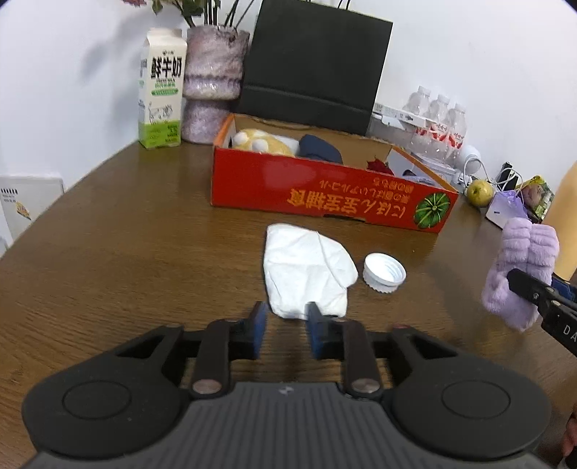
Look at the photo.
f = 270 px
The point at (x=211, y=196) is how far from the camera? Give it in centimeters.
29.7

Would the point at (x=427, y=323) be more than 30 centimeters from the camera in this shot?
no

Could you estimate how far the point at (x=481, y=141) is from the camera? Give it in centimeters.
62.3

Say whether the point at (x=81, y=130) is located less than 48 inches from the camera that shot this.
yes

